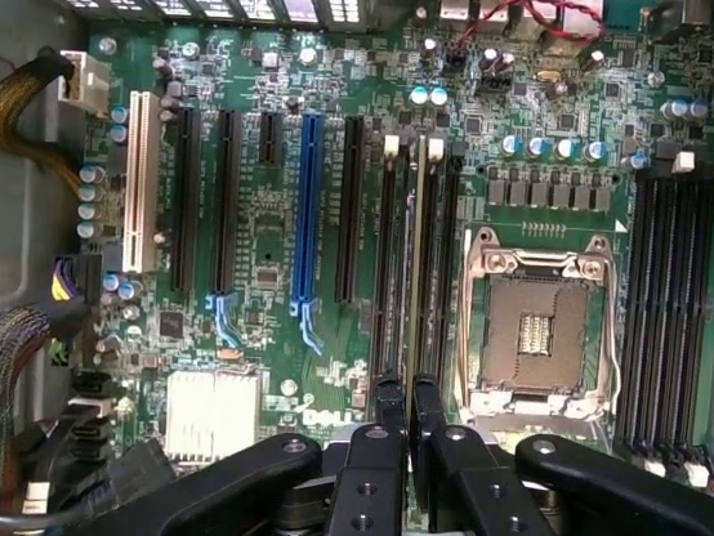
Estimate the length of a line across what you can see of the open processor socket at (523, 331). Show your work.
Real span ≈ 7.7 cm
Edges: (457, 327), (616, 337)
Span in pixels = √((616 - 457)² + (337 - 327)²) = 159 px
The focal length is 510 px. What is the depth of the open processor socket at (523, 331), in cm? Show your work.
Depth = focal length × real span / span in pixels = 510 × 7.7 / 159 = 24.7 cm
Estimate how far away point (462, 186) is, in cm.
25.0
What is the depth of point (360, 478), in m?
0.090
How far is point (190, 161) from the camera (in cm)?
24.3
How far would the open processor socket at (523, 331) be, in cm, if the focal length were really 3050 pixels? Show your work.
Depth = focal length × real span / span in pixels = 3050 × 7.7 / 159 = 147.7 cm
